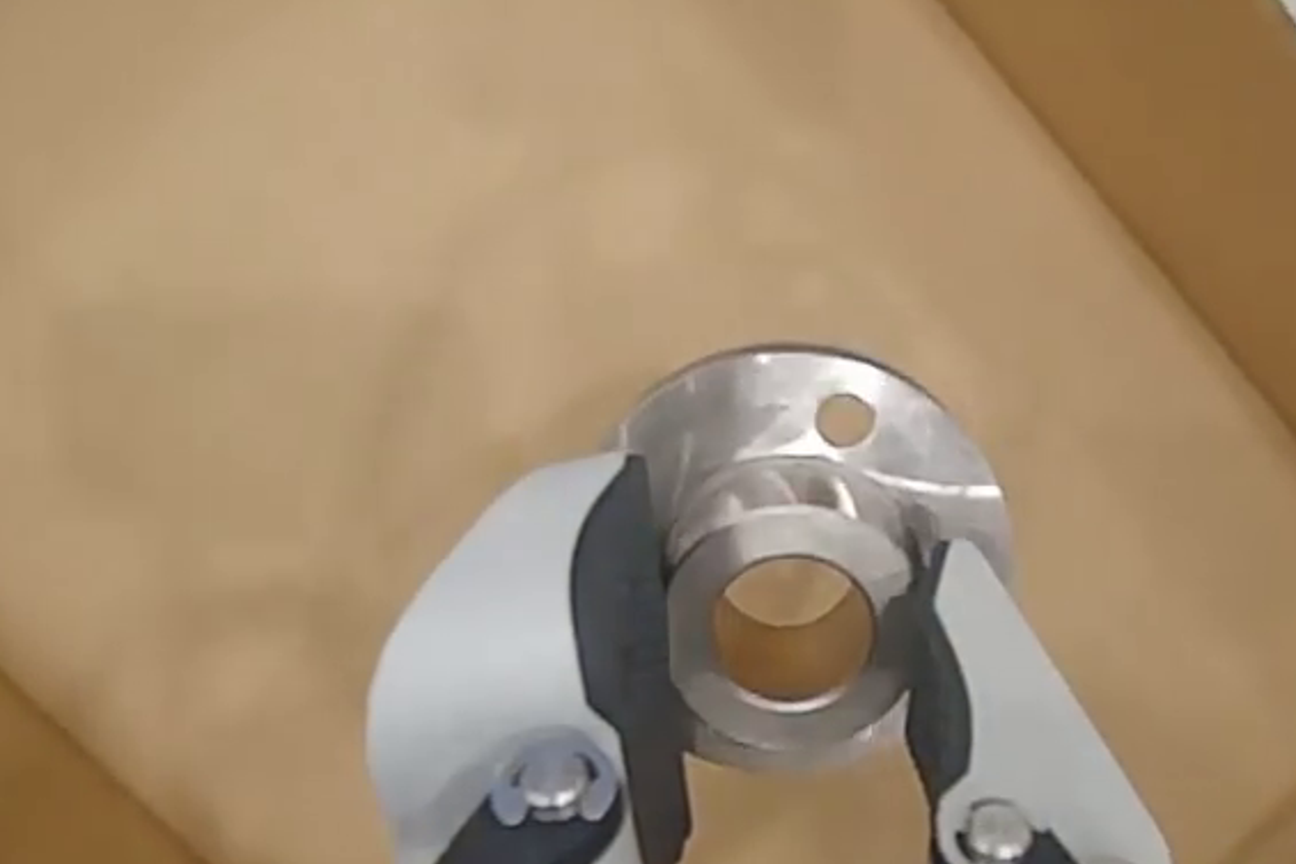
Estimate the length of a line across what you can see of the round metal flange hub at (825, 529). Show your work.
True span ≈ 5.1 cm
Endpoints: (785, 346), (873, 742)
Span in the image = √((873 - 785)² + (742 - 346)²) = 406 px
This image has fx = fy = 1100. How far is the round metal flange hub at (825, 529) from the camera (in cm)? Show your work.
Depth = focal length · true span / span in the image = 1100 · 5.1 / 406 = 13.8 cm
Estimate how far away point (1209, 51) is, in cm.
16.5
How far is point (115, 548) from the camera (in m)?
0.190
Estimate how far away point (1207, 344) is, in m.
0.206
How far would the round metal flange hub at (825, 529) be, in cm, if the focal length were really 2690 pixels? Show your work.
Depth = focal length · true span / span in the image = 2690 · 5.1 / 406 = 33.8 cm
